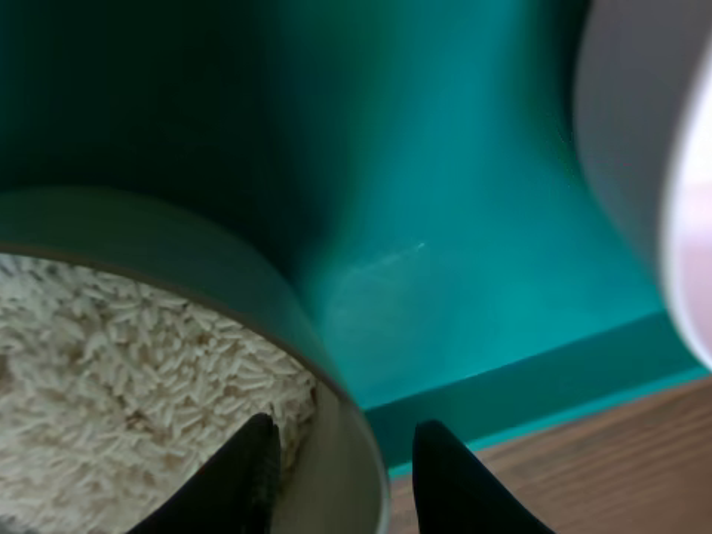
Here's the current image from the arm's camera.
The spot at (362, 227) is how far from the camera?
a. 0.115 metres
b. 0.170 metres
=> a
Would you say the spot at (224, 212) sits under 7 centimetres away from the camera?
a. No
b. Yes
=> a
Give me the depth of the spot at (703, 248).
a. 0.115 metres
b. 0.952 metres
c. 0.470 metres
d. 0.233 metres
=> a
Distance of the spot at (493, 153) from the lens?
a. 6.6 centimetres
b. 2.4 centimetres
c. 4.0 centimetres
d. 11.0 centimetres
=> d
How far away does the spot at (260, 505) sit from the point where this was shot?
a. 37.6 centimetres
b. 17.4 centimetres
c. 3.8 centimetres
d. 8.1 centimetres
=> d
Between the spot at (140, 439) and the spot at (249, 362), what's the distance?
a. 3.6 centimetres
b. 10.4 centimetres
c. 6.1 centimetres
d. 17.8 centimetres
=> a
